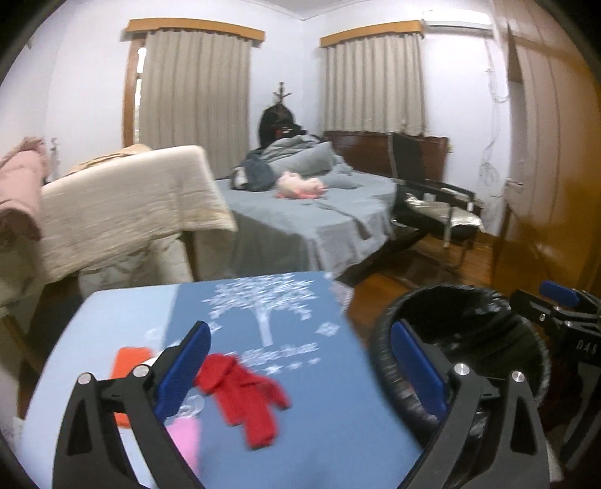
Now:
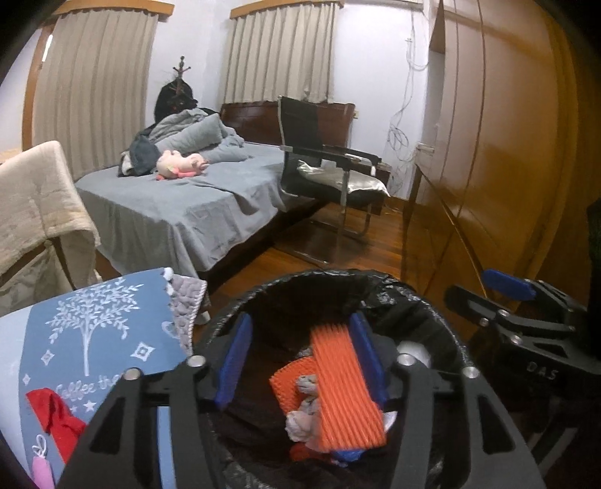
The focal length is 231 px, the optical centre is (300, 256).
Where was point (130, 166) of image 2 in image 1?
[245, 181]
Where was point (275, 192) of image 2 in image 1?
[386, 221]
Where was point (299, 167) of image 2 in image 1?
[407, 200]
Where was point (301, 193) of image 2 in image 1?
[410, 224]
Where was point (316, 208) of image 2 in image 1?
[416, 240]
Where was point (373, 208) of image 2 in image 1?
[468, 243]
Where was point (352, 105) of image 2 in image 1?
[447, 139]
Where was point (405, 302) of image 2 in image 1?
[505, 310]
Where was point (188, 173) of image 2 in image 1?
[308, 195]
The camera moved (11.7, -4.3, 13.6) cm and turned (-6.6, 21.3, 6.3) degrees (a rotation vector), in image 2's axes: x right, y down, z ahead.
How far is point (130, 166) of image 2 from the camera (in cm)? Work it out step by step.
In image 1: (245, 181)
Lens distortion: too large to triangulate
Estimated depth ≈ 117.0 cm
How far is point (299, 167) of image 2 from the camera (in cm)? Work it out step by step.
In image 1: (407, 200)
Lens distortion: too large to triangulate
Estimated depth ≈ 127.2 cm
